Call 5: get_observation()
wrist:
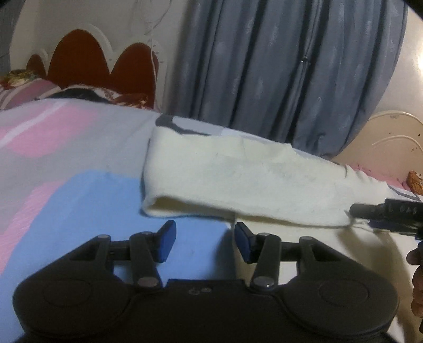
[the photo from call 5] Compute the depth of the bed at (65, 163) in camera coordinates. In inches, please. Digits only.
7.3
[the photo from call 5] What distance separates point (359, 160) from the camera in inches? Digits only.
46.6
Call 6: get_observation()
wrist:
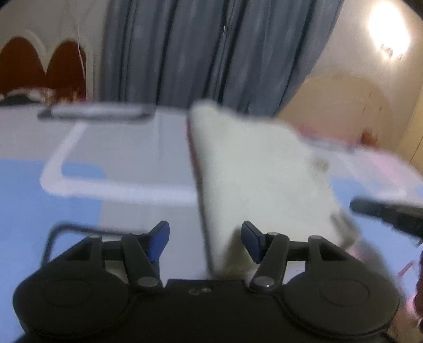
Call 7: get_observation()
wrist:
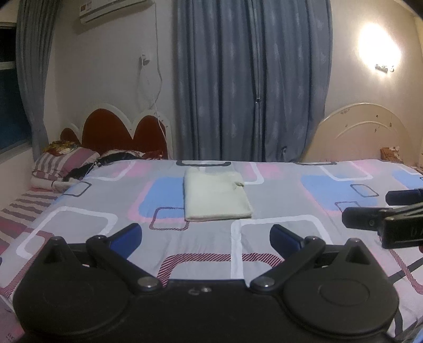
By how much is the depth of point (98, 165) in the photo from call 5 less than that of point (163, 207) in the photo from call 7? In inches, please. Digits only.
15.0
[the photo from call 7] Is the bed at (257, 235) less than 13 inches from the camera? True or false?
false
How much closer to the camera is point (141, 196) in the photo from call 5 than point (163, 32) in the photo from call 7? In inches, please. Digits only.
48.3
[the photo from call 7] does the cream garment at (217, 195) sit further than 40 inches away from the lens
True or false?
false
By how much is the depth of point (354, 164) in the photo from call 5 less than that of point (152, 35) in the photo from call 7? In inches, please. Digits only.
8.4
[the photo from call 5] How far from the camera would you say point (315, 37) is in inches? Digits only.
31.3
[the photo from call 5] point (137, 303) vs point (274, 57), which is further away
point (274, 57)
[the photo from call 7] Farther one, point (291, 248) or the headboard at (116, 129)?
headboard at (116, 129)
